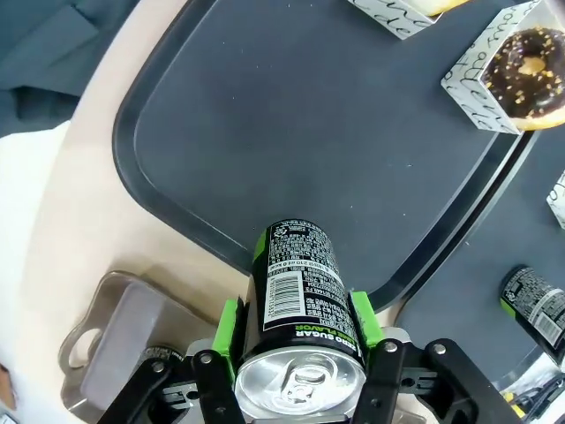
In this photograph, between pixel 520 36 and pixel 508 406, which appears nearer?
pixel 508 406

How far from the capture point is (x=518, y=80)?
5.83 inches

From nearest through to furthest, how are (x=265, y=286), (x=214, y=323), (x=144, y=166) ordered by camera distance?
1. (x=265, y=286)
2. (x=144, y=166)
3. (x=214, y=323)

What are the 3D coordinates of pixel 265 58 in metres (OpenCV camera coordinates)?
(-0.016, -0.116, 0.197)

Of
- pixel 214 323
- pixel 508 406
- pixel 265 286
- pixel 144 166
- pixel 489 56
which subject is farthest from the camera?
pixel 214 323

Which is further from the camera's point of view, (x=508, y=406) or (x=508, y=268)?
(x=508, y=268)

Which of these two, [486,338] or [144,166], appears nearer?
[144,166]

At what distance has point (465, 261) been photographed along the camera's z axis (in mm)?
260

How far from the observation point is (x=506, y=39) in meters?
0.16

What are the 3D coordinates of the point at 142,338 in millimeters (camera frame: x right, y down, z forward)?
(-142, 107, 276)

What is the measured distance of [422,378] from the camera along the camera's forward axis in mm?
93

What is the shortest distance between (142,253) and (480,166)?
29.1cm

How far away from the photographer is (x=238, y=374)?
99mm

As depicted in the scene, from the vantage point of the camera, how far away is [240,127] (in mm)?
214

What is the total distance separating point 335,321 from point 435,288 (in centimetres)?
19.8

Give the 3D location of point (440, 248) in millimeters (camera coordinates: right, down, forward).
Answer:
(131, 17, 253)

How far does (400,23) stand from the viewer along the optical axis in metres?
0.17

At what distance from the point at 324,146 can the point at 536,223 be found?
0.23 meters

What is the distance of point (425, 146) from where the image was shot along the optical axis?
0.731 feet

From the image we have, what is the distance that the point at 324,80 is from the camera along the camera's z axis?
0.671 feet

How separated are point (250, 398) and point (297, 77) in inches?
7.64

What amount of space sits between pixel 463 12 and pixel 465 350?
334 mm

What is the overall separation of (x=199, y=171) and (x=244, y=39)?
0.330 ft
